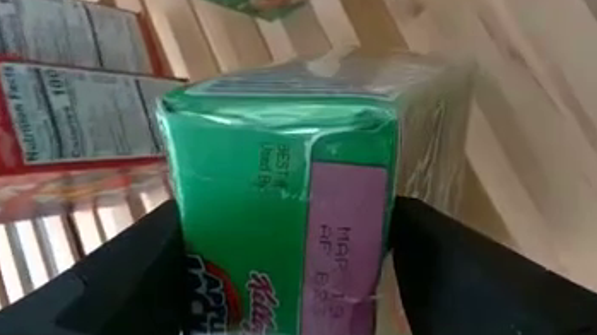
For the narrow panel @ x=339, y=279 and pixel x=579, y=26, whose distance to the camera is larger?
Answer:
pixel x=579, y=26
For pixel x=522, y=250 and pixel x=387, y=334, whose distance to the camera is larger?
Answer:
pixel x=522, y=250
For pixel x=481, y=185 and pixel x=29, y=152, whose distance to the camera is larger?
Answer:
pixel x=481, y=185
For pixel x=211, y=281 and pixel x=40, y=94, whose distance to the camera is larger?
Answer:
pixel x=40, y=94
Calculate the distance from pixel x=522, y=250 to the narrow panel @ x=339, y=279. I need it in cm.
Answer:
13.4 cm
